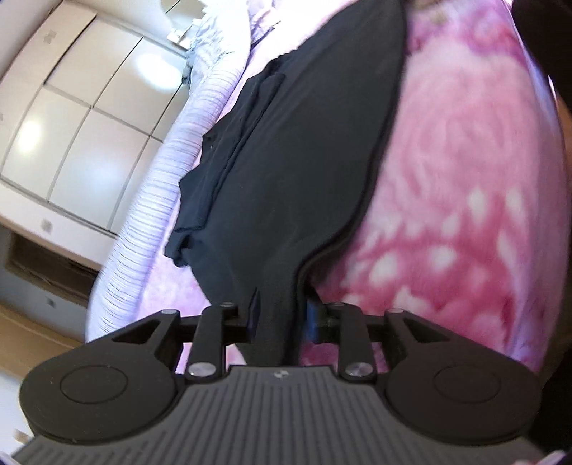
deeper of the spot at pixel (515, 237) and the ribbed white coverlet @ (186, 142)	The ribbed white coverlet @ (186, 142)
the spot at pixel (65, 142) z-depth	132.5 cm
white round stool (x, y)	White round stool not found
